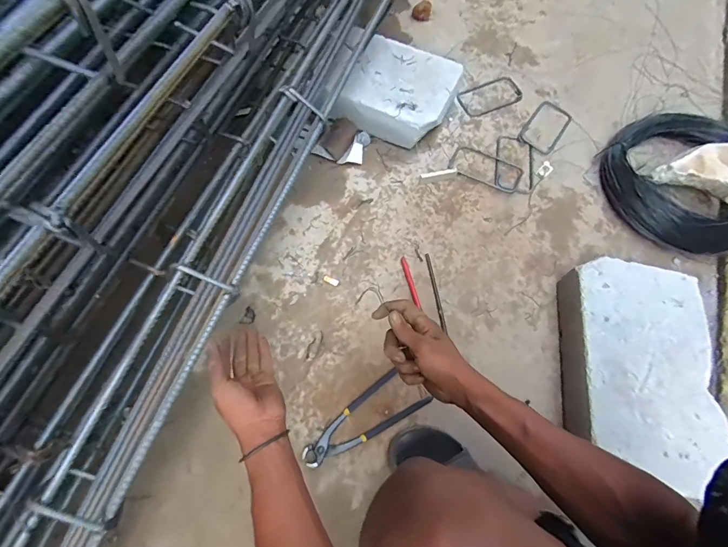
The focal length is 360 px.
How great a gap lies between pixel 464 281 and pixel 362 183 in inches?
10.91

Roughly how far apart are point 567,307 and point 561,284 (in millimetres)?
48

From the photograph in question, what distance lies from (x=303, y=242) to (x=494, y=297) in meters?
0.360

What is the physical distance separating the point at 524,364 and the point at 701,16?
1.052 m

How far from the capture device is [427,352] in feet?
1.364

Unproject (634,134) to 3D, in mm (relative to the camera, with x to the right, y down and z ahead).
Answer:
(540, -277, 716)

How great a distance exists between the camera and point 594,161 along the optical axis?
739 mm

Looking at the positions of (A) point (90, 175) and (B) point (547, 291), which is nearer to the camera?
(A) point (90, 175)

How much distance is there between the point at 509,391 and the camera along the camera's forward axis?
0.586m

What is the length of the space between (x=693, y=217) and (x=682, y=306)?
17.8 cm

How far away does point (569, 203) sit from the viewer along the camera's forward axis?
712 millimetres

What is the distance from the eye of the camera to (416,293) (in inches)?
24.85

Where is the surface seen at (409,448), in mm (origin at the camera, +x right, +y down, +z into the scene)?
(67, 260, 534)

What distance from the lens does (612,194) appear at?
0.690m

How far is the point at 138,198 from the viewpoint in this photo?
45.9 centimetres

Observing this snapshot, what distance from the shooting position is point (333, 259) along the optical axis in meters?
0.657

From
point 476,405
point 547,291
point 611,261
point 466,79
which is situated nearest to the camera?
point 476,405

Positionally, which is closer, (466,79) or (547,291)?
(547,291)

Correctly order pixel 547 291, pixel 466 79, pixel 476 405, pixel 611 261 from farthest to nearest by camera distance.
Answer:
pixel 466 79 → pixel 547 291 → pixel 611 261 → pixel 476 405

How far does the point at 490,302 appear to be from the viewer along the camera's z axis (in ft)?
2.093

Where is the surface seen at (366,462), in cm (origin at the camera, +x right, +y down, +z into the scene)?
(0.4, 28.7, 54.5)

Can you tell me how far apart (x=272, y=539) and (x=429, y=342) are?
0.247 m

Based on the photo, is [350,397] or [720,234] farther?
[720,234]
